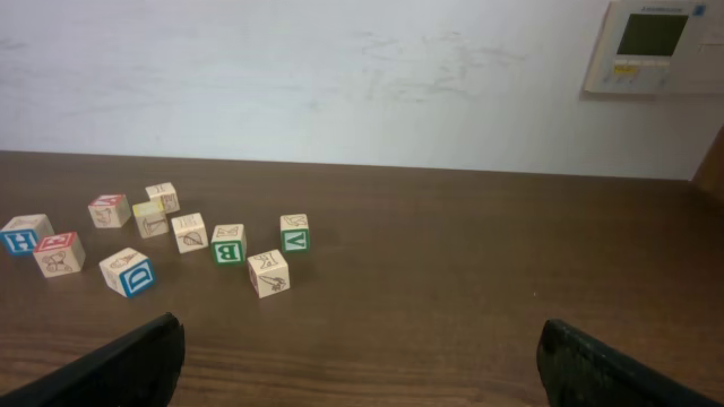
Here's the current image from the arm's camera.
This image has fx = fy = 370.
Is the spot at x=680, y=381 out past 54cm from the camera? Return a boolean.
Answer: False
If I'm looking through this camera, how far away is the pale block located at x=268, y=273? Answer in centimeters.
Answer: 33.7
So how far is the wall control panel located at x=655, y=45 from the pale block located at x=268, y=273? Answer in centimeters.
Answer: 61.2
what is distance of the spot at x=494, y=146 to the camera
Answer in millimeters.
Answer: 609
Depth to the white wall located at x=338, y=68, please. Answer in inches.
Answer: 21.8
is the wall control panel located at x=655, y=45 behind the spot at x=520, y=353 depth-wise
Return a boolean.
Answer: True
